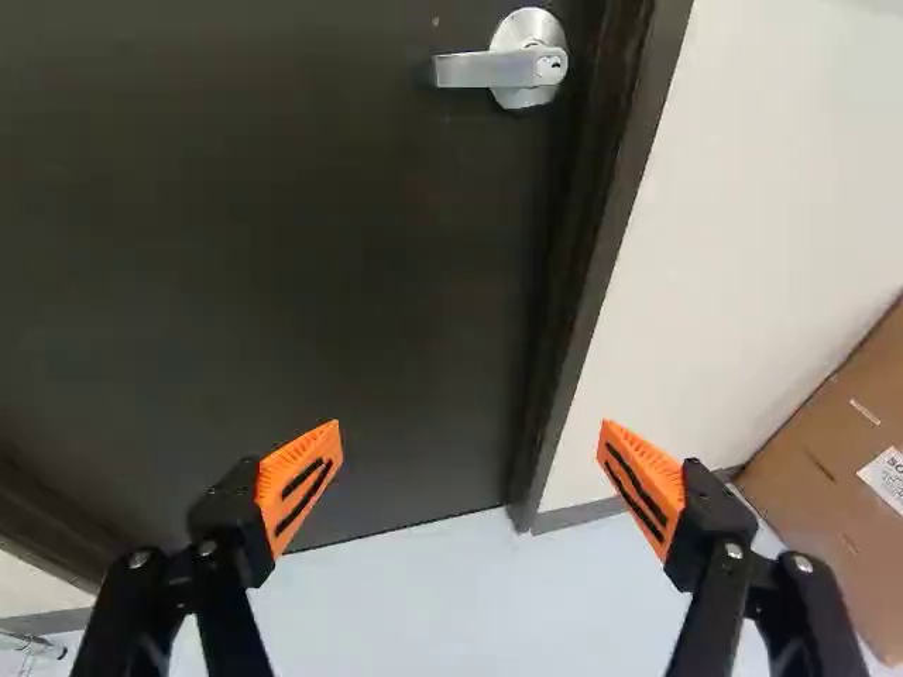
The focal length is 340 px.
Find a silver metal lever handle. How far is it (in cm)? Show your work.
Position in the image: (531, 66)
Edge pixels: (432, 68), (567, 65)
Size in the image = √((567 - 432)² + (68 - 65)²) = 135 px
Real size ≈ 12.3 cm
Distance from the camera = focal length × real size / size in the image = 340 × 12.3 / 135 = 31.0 cm
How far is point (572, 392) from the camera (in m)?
0.583
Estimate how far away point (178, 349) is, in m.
0.474
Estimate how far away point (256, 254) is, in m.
0.416
